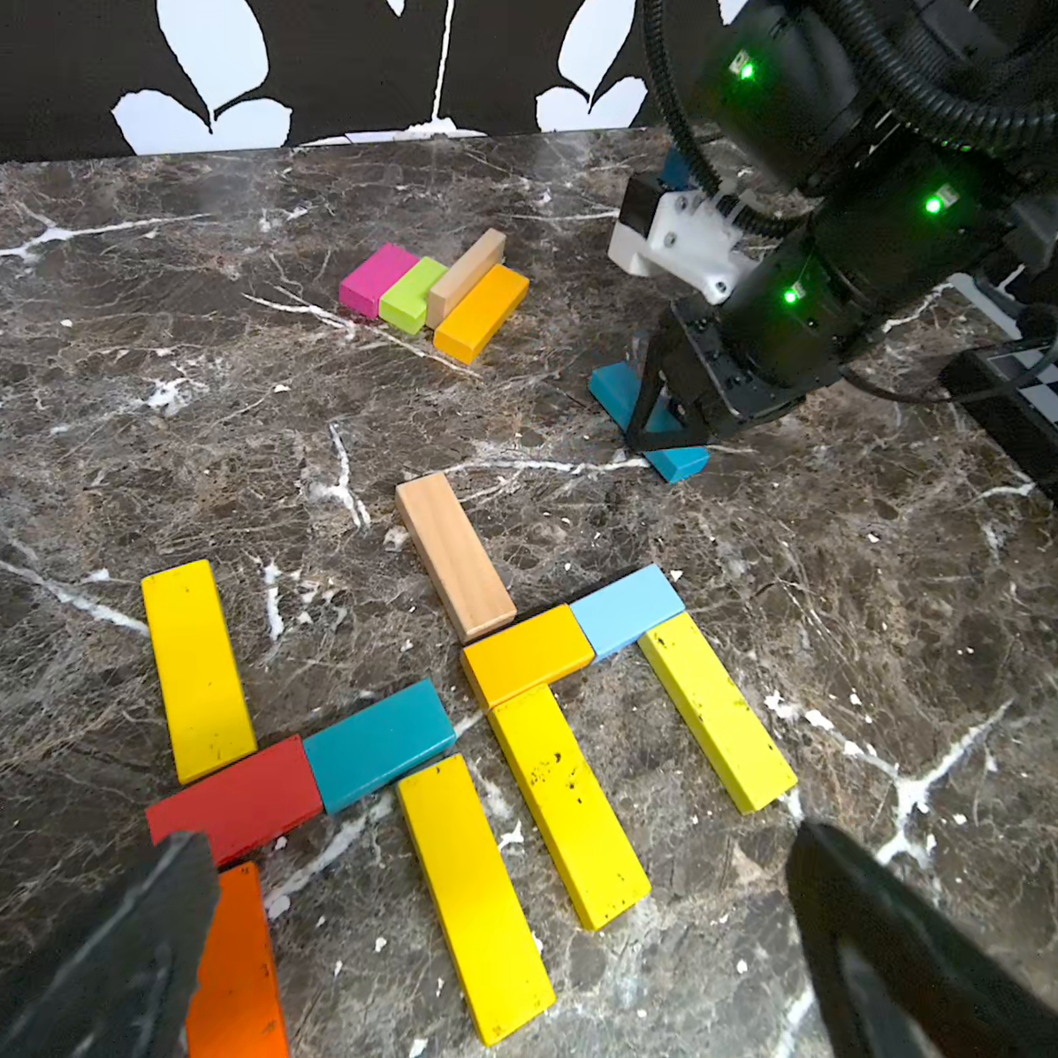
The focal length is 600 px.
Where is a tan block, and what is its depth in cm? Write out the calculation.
Location: (452, 555)
Edge pixels: (416, 479), (491, 631)
Size in the image = sqrt((491 - 416)**2 + (631 - 479)**2) = 169 px
Real size ~ 9.0 cm
Depth = focal length * real size / size in the image = 600 * 9.0 / 169 = 32.0 cm
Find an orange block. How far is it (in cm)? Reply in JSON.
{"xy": [239, 982], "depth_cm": 20.6}
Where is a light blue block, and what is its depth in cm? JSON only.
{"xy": [627, 608], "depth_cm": 31.2}
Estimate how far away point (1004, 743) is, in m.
0.325
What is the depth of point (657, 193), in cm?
31.3
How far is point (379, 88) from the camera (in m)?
0.544
